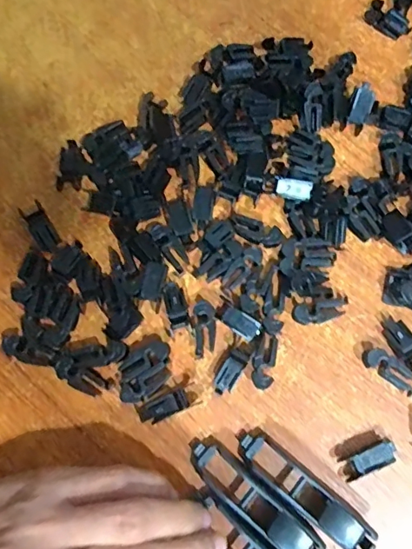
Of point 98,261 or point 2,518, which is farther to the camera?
point 98,261

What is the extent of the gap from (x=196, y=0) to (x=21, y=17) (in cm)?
11.0

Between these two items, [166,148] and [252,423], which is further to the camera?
[166,148]

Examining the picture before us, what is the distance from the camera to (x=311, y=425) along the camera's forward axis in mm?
246

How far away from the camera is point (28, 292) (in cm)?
25.9

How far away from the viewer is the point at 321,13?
30.4 cm

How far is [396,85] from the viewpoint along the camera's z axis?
0.948 ft

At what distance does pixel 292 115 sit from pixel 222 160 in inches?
2.00

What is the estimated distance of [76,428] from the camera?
251 mm

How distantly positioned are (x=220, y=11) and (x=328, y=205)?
151 mm

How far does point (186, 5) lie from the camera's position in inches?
12.14

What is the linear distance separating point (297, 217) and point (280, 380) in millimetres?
88

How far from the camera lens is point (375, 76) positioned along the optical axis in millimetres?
289

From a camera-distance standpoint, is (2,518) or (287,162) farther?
(287,162)

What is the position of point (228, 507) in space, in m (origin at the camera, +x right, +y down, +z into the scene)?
(0.011, 0.108, 0.227)

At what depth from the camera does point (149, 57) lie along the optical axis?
30.0cm

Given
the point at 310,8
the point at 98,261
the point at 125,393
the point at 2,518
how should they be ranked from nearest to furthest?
the point at 2,518, the point at 125,393, the point at 98,261, the point at 310,8

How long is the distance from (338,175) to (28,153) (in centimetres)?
18.0

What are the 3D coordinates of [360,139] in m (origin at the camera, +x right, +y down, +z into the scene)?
(0.092, -0.081, 0.281)

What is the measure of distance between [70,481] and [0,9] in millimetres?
282

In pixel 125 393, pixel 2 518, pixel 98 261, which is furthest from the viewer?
pixel 98 261

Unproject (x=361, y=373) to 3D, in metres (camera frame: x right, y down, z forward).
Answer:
(0.082, 0.052, 0.250)

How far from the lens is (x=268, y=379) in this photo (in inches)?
9.53
